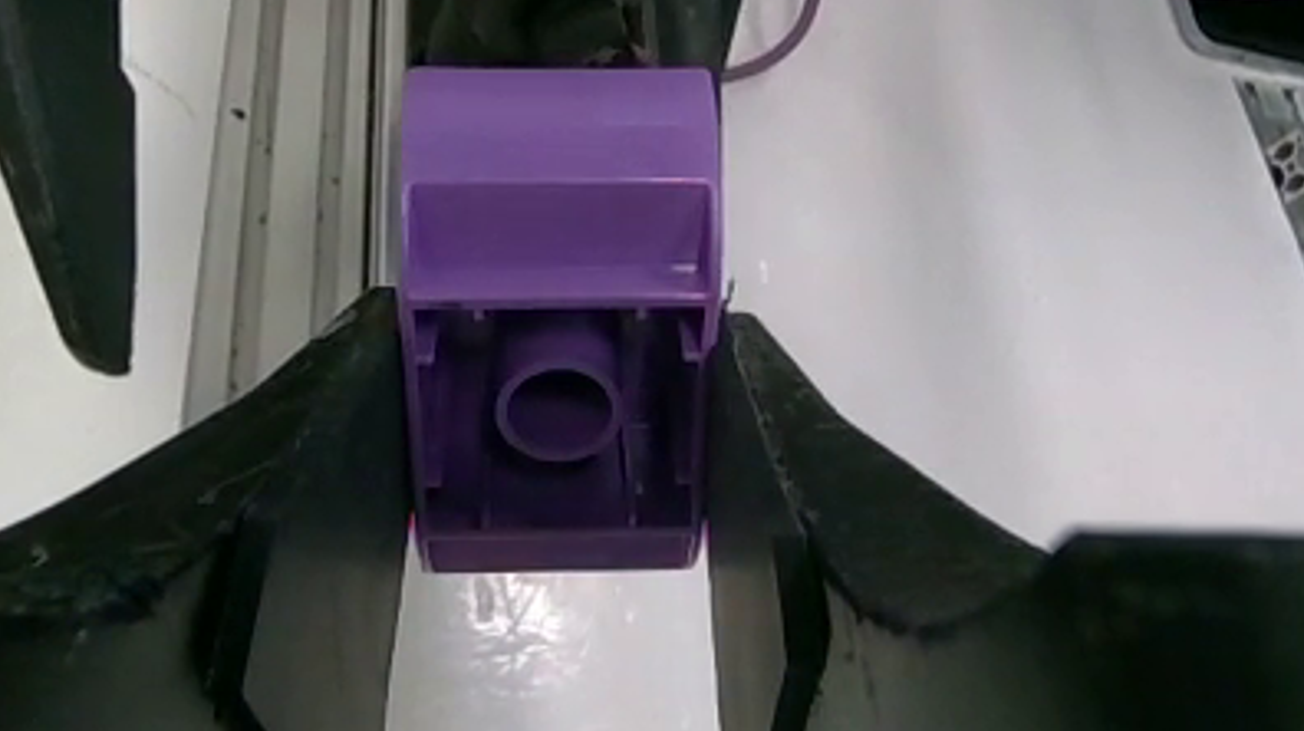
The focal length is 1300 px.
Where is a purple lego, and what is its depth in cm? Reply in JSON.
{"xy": [558, 192], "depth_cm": 12.7}
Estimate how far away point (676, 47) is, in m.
0.163
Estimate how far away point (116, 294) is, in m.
0.171
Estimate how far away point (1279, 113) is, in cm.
76.3
